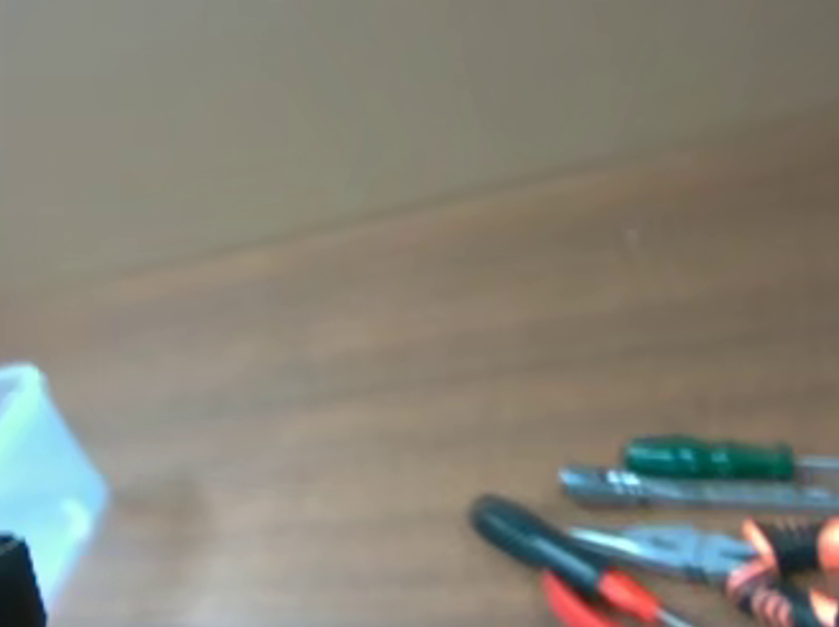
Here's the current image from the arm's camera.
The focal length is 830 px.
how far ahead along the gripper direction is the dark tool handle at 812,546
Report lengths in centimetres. Around 17.0 centimetres
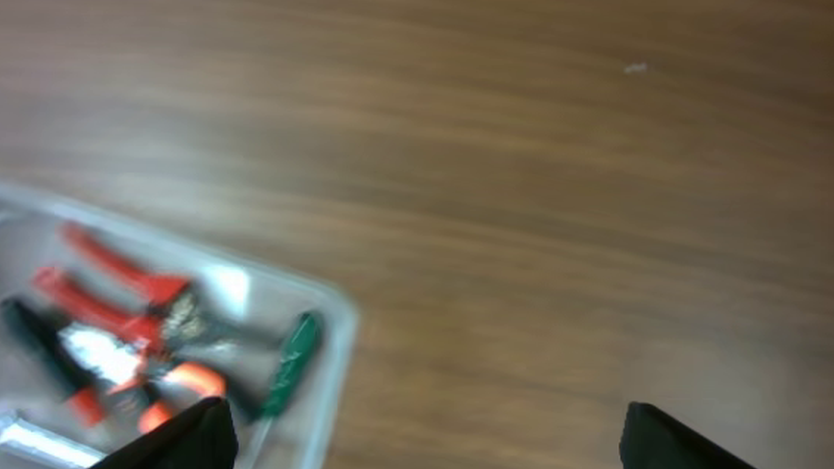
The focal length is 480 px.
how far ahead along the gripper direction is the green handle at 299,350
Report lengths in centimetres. Around 18.6 centimetres
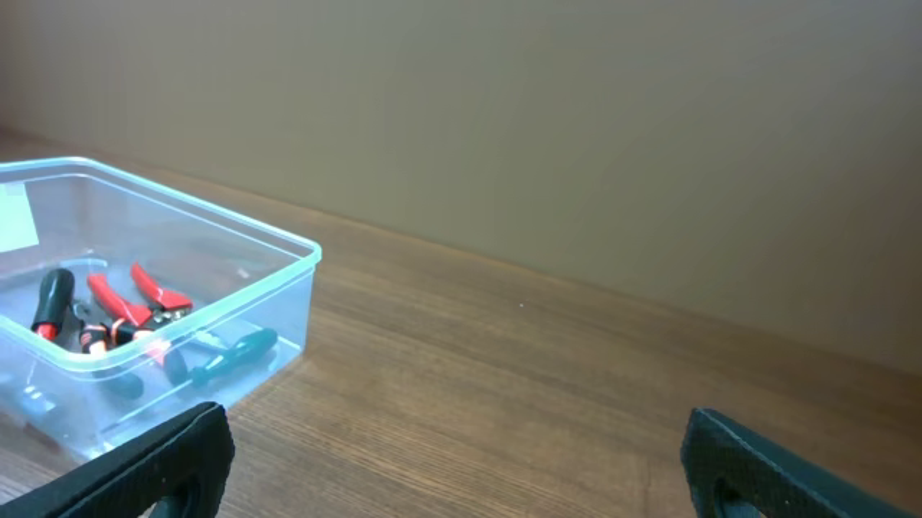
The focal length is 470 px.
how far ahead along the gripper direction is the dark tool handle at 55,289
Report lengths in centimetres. Around 25.4 centimetres
